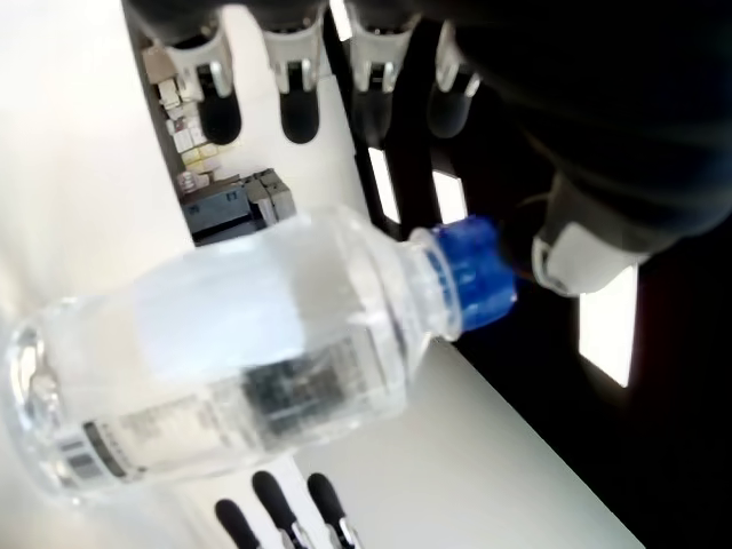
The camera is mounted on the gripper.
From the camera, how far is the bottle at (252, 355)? Approx. 9.5 centimeters.
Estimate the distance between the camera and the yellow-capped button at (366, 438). I don't see the yellow-capped button anywhere in the frame.
